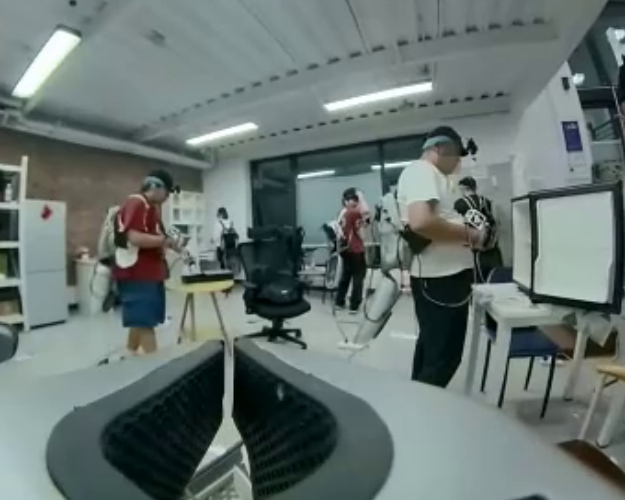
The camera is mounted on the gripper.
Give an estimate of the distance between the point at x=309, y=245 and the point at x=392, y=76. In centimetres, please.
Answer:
Approx. 316 cm
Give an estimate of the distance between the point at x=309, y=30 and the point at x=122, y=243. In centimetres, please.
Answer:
Approx. 244 cm
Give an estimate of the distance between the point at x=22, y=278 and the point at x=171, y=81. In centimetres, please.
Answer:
Approx. 295 cm
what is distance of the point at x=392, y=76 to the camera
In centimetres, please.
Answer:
Approx. 310 cm
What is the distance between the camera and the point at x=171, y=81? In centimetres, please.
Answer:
Approx. 259 cm
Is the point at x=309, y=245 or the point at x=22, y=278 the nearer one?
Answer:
The point at x=22, y=278
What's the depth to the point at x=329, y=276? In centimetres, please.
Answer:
Approx. 447 cm
